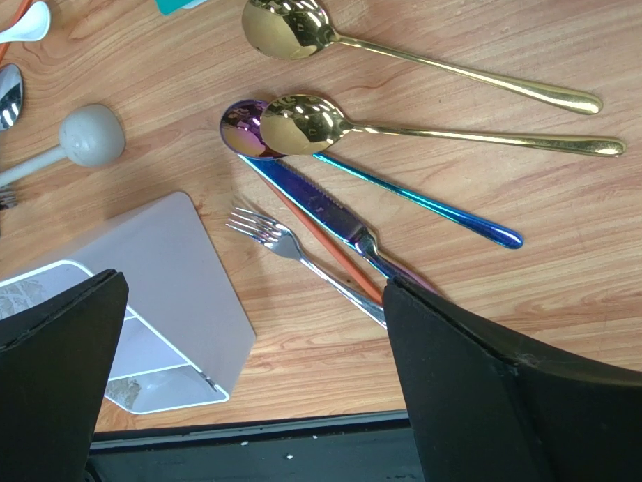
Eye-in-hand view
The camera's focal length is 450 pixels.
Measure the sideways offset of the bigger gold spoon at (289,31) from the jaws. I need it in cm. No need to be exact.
About 2 centimetres to the right.

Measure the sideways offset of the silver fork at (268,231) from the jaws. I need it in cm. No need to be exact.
About 1 centimetre to the right.

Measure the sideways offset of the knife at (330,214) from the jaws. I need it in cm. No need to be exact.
About 5 centimetres to the right.

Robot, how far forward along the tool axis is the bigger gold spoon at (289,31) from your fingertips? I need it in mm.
Approx. 180 millimetres.

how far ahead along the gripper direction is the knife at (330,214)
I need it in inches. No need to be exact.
The knife at (330,214) is 5 inches ahead.

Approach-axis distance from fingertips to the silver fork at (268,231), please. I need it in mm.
133 millimetres more.

